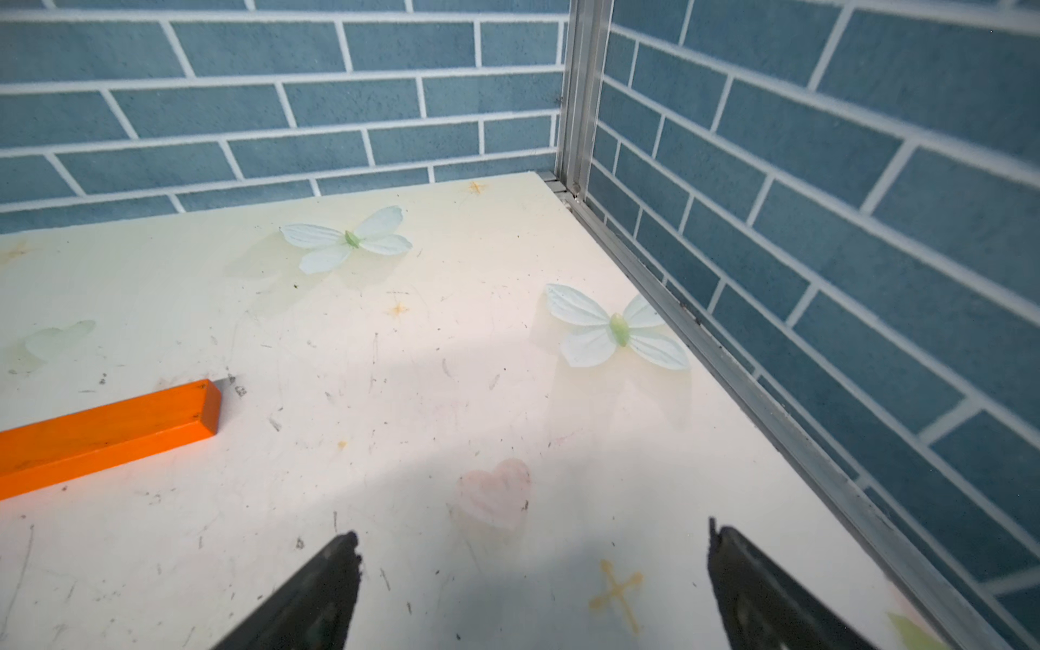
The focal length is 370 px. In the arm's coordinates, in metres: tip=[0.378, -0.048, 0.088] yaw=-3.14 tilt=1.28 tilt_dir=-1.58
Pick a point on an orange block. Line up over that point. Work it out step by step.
Orange block: at (106, 434)
Spot straight below the gripper: (520, 620)
Gap right in the picture: about -0.204 m
Gap up in the picture: about 0.063 m
Picture right, in the arm's axes = (cos(yaw), sin(yaw)) = (cos(-3.14), sin(-3.14)) = (-1.000, -0.002)
Picture up, in the arm's axes = (-sin(yaw), cos(yaw)) = (0.002, -1.000)
Move = gap right * picture right + gap up * picture up = -0.204 * (-1.000, -0.002) + 0.063 * (0.002, -1.000) = (0.204, -0.063) m
Target = tip + move = (0.378, -0.048) + (0.204, -0.063) = (0.582, -0.111) m
Distance to move = sqrt(0.204^2 + (-0.063)^2) = 0.214 m
Already lined up (within 0.02 m)? 0.214 >= 0.02, so no
